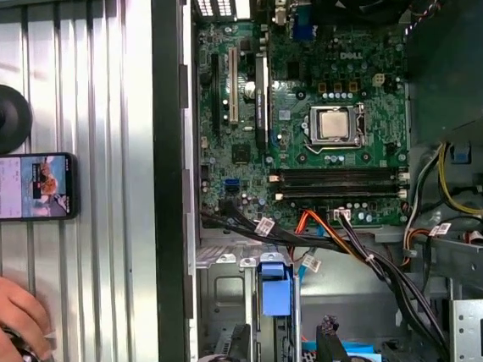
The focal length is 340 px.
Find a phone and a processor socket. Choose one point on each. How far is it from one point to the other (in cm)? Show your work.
Phone: at (36, 185), depth ≈ 39.3 cm
Processor socket: at (333, 124), depth ≈ 38.9 cm
Offset in the image plane ≈ 35.8 cm
Depth offset = 39.3 - 38.9 = 0.4 cm
Distance = sqrt(offset in the image plane^2 + depth offset^2) = sqrt(35.8^2 + 0.4^2) = 35.8 cm
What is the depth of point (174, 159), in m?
0.234
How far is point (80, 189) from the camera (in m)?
0.406
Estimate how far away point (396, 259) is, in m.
0.410
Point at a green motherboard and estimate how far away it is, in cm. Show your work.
Position in the image: (347, 69)
Opposite edges: (199, 125), (405, 123)
Size in pixels = sqrt((405 - 199)^2 + (125 - 123)^2) = 206 px
Real size ≈ 24.3 cm
Depth = focal length * real size / size in pixels = 340 * 24.3 / 206 = 40.1 cm
